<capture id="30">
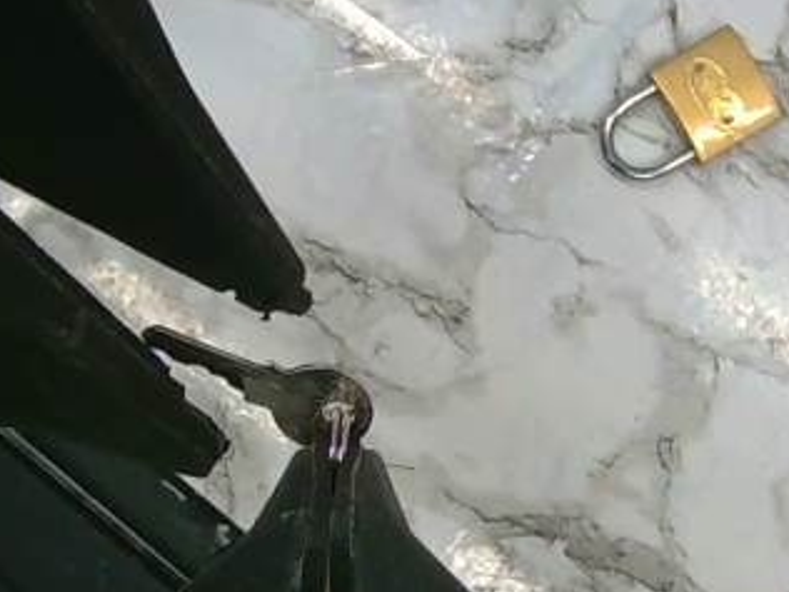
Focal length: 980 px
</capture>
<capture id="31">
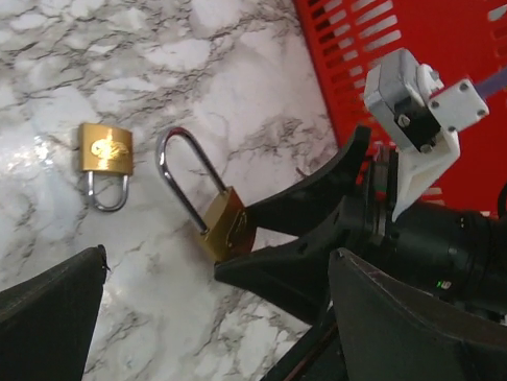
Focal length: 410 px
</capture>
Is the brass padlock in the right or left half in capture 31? left
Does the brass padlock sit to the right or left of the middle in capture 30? right
